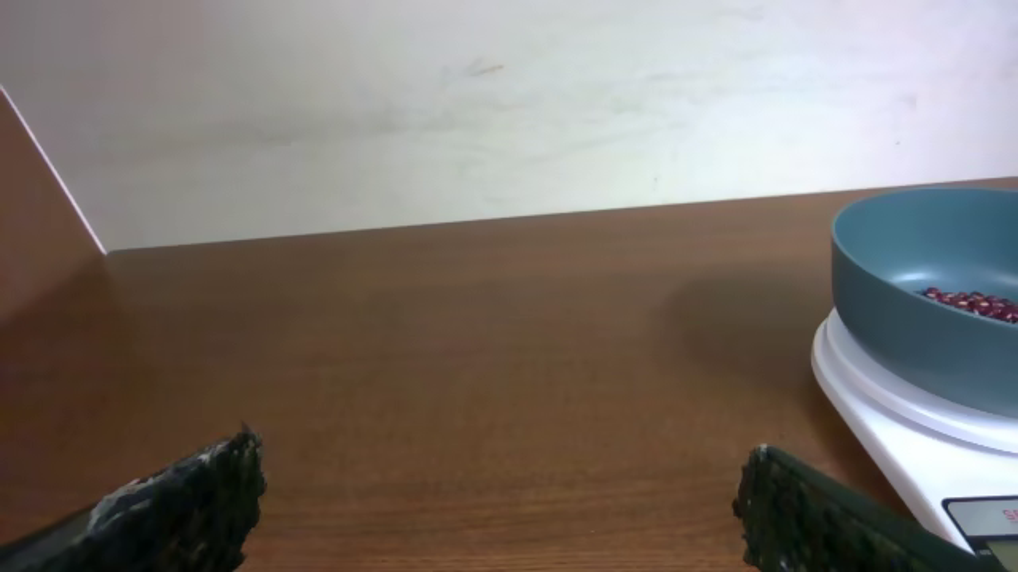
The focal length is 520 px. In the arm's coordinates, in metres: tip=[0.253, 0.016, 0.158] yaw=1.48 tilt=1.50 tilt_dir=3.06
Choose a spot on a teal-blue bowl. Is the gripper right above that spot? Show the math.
Teal-blue bowl: pixel (920, 239)
Where the gripper would land: below the picture
Offset right in the picture ≈ 0.261 m
Offset up in the picture ≈ 0.245 m
Picture right, in the arm's axes = (cos(yaw), sin(yaw)) = (cos(1.48), sin(1.48)) = (0.091, 0.996)
Picture up, in the arm's axes = (-sin(yaw), cos(yaw)) = (-0.996, 0.091)
Move = offset right × picture right + offset up × picture up = 0.261 × (0.091, 0.996) + 0.245 × (-0.996, 0.091) = (-0.220, 0.282) m
Goal = tip + move = (0.253, 0.016) + (-0.220, 0.282) = (0.033, 0.298) m
Distance to move = √((-0.220)² + 0.282²) = 0.358 m
Lined up (within 0.02 m)? 0.358 ≥ 0.02, so no
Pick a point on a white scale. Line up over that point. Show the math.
White scale: pixel (942, 445)
Where the gripper would land: below the picture
Offset right in the picture ≈ 0.203 m
Offset up in the picture ≈ 0.119 m
Picture right, in the arm's axes = (cos(yaw), sin(yaw)) = (cos(1.48), sin(1.48)) = (0.091, 0.996)
Picture up, in the arm's axes = (-sin(yaw), cos(yaw)) = (-0.996, 0.091)
Move = offset right × picture right + offset up × picture up = 0.203 × (0.091, 0.996) + 0.119 × (-0.996, 0.091) = (-0.100, 0.213) m
Goal = tip + move = (0.253, 0.016) + (-0.100, 0.213) = (0.153, 0.229) m
Distance to move = √((-0.100)² + 0.213²) = 0.235 m
Lined up to begin with (within 0.02 m)? 0.235 ≥ 0.02, so no
